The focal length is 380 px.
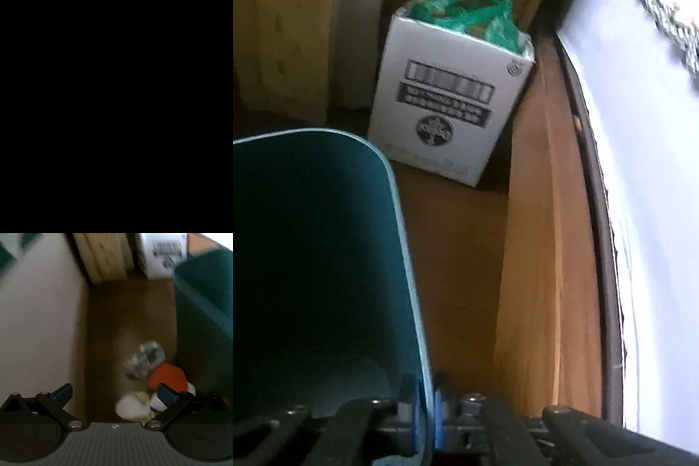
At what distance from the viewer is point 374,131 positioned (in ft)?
2.07

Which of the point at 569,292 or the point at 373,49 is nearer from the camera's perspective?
the point at 569,292

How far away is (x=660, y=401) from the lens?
0.17 metres

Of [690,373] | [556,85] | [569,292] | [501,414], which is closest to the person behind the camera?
[501,414]

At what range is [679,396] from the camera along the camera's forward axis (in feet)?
0.50

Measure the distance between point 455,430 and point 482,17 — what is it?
0.59m

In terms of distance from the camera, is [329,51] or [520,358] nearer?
[520,358]

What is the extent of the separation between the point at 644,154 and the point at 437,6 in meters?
0.43

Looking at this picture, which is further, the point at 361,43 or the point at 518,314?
the point at 361,43

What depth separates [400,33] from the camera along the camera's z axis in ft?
1.67

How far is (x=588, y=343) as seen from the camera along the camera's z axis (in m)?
0.23

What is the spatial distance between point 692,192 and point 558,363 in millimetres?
130

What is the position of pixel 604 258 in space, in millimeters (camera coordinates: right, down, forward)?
(108, 18, 284)

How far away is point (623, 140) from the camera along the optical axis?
312 millimetres

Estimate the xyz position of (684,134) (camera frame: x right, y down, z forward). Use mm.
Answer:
(139, -66, 210)

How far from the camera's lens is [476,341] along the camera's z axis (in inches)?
19.33

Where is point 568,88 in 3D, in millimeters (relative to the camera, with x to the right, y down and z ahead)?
(145, -203, 497)

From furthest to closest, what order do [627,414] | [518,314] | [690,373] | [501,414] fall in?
1. [518,314]
2. [627,414]
3. [690,373]
4. [501,414]

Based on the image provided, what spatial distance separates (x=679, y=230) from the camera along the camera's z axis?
7.87 inches

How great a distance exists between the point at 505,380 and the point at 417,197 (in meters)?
0.40

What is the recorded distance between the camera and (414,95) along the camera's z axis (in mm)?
581

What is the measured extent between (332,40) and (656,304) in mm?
590

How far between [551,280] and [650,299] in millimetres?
78
